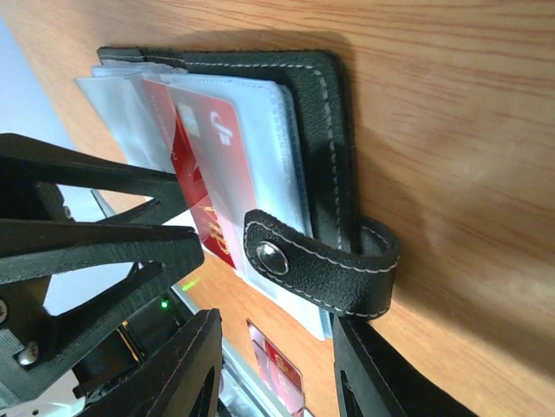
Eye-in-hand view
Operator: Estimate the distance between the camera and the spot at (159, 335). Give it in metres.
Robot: 0.438 meters
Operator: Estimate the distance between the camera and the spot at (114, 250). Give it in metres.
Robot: 0.108 meters
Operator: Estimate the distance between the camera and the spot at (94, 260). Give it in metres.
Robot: 0.106 meters
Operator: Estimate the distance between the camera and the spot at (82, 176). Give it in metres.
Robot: 0.139 meters
